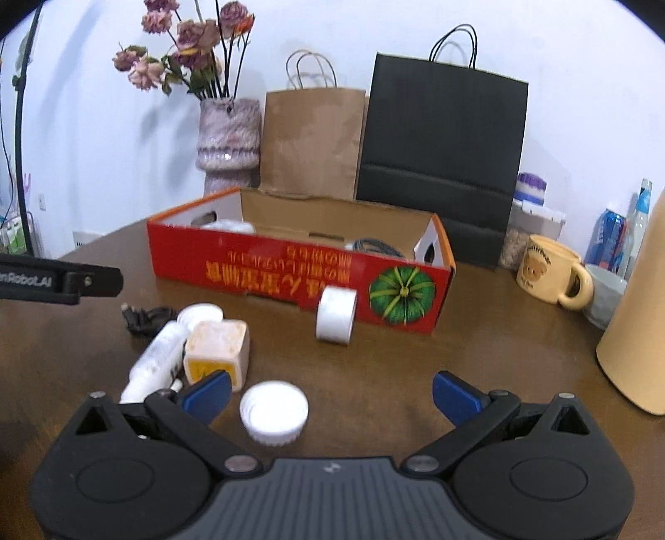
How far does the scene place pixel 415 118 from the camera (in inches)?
16.27

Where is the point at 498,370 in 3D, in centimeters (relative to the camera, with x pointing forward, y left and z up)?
(24.7, -14.9, -6.4)

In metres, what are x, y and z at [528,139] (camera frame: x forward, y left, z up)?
(0.450, -0.376, 0.310)

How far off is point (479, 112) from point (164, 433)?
523mm

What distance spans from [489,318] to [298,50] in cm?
62.0

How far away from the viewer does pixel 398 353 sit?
0.854 feet

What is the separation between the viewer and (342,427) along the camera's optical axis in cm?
18.7

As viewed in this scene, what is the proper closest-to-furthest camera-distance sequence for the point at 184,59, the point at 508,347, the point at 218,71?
1. the point at 508,347
2. the point at 184,59
3. the point at 218,71

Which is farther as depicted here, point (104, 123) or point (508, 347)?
point (104, 123)

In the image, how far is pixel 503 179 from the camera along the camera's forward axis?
0.41 metres

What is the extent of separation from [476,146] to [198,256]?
424 mm

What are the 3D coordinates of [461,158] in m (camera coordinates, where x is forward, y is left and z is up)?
(0.417, -0.197, 0.220)

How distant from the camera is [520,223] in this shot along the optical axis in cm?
43.7

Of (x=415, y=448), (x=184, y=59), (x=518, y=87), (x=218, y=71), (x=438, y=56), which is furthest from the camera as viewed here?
(x=218, y=71)

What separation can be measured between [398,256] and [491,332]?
0.525ft

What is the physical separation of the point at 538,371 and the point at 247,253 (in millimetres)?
306

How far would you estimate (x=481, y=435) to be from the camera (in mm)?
66

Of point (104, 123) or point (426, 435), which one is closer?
point (426, 435)

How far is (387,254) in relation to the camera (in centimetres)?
40.1

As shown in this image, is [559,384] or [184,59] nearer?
[559,384]

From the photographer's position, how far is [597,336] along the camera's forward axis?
31.2 centimetres

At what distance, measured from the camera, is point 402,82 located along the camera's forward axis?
393 mm

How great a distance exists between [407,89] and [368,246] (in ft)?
0.90
